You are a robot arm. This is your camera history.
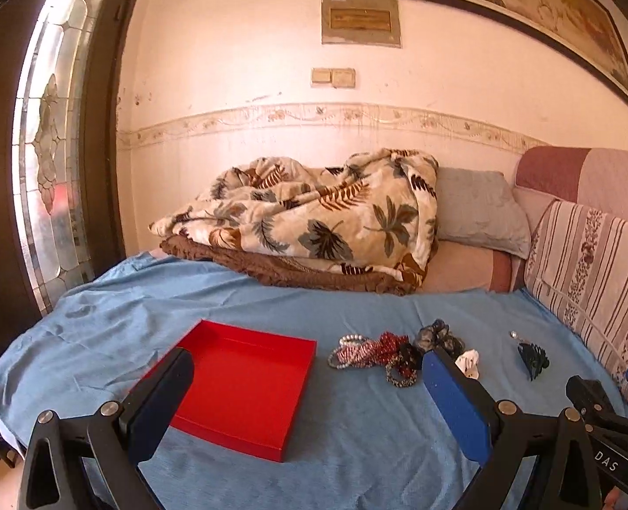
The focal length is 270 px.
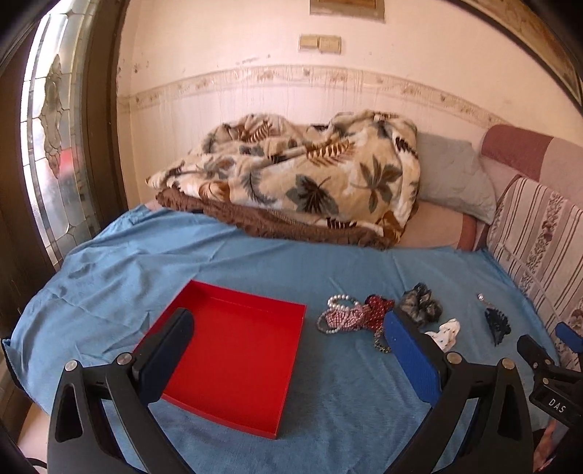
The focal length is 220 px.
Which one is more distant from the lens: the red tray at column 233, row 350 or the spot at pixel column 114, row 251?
Measured from the camera, the farther of the red tray at column 233, row 350 and the spot at pixel column 114, row 251 is the spot at pixel column 114, row 251.
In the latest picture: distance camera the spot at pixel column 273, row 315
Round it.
Seen from the camera, the spot at pixel column 273, row 315 lies at a depth of 40cm.
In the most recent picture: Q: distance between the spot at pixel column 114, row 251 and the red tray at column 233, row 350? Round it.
The straight-line distance between the spot at pixel column 114, row 251 and the red tray at column 233, row 350 is 49cm.
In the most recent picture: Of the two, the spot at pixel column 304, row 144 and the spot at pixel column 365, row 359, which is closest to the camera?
Checking the spot at pixel column 304, row 144 against the spot at pixel column 365, row 359, the one with less depth is the spot at pixel column 365, row 359.
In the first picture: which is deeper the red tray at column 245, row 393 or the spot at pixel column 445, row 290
Looking at the red tray at column 245, row 393 and the spot at pixel column 445, row 290, the one further back is the spot at pixel column 445, row 290.
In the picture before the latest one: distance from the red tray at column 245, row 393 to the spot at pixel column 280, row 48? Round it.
Measured point to point, the red tray at column 245, row 393 and the spot at pixel column 280, row 48 are 119cm apart.
